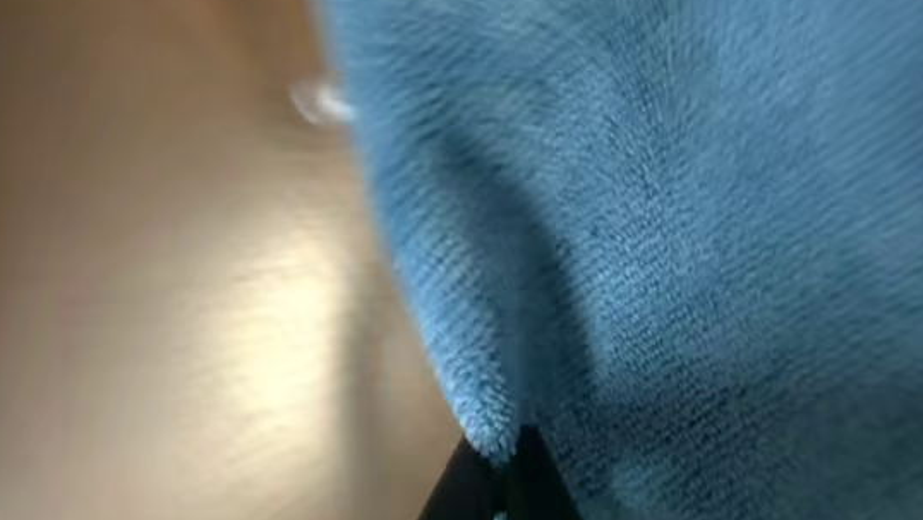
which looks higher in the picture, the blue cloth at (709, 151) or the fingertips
The blue cloth at (709, 151)

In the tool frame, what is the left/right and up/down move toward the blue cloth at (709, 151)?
Right 1.6 inches / up 1.8 inches

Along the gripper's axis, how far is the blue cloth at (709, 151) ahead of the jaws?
1.4 inches

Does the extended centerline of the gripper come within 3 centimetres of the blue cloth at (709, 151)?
Nope

